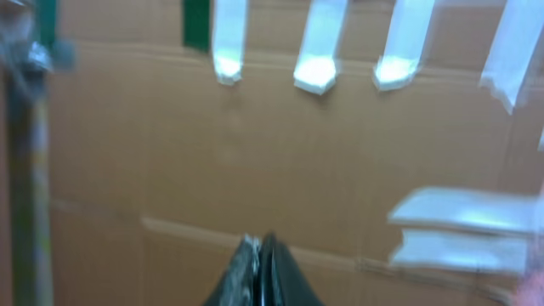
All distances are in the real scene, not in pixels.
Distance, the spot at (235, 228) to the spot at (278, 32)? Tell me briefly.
About 0.309 m apart.
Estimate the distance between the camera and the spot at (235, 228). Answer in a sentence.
It's roughly 0.459 m from the lens.
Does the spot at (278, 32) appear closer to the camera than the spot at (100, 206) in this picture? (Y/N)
Y
